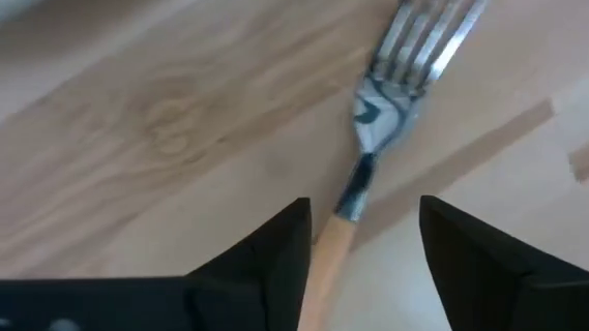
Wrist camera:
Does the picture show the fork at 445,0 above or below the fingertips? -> above
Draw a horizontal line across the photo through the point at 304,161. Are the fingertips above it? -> no
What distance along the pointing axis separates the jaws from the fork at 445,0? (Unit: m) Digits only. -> 0.019
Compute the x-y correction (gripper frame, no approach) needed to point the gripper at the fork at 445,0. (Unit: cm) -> right 2.5 / up 6.5
